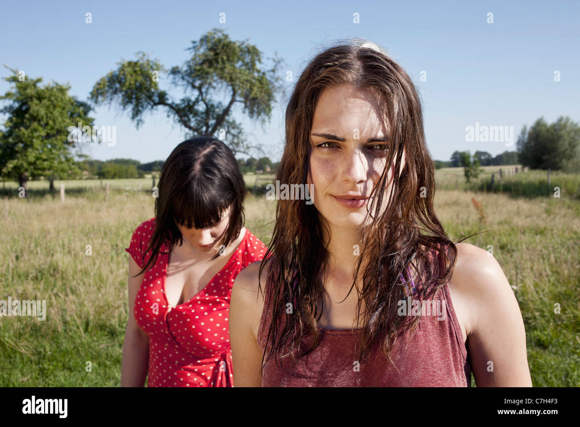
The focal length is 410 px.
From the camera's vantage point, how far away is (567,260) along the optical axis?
18.7ft

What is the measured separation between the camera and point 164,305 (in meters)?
2.16

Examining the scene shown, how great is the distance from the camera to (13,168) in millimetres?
25234

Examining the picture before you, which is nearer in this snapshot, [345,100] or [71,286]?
[345,100]

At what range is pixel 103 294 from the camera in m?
5.15

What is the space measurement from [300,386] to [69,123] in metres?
29.7

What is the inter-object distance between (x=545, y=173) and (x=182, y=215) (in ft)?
104

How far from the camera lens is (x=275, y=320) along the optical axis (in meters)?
1.53

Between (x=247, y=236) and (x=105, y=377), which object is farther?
(x=105, y=377)

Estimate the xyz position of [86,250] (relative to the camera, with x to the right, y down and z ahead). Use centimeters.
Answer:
(-333, 60, 672)

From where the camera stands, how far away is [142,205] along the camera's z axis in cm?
1312

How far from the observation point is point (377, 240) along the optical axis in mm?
1465

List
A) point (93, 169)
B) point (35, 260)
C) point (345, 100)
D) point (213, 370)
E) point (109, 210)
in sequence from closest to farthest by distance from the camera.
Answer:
1. point (345, 100)
2. point (213, 370)
3. point (35, 260)
4. point (109, 210)
5. point (93, 169)

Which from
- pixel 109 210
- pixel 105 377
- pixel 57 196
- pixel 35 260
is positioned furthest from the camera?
pixel 57 196

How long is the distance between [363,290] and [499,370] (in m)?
0.51

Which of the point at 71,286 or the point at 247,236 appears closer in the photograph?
the point at 247,236

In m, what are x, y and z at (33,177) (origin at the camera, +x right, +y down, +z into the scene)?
(-17.06, -2.39, 27.34)

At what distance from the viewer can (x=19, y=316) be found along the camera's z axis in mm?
4664

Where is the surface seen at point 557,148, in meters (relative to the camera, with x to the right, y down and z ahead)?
(18.89, -4.58, 28.97)

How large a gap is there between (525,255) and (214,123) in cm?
1986

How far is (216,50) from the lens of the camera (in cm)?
2236

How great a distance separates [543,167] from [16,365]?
111 feet

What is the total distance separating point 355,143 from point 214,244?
1.26 metres
